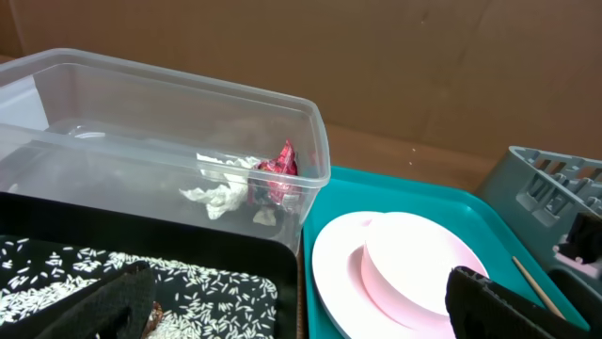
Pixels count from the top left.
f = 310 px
Operator: Ignoring left-right and up-down, how far ahead of the fingers along the approach axis is the small white bowl @ (x=415, y=250)? (Unit: m) Round it.
Robot: 0.17 meters
Operator: does the gripper need to shift left to line up with the small white bowl @ (x=415, y=250)
True or false?
Robot: false
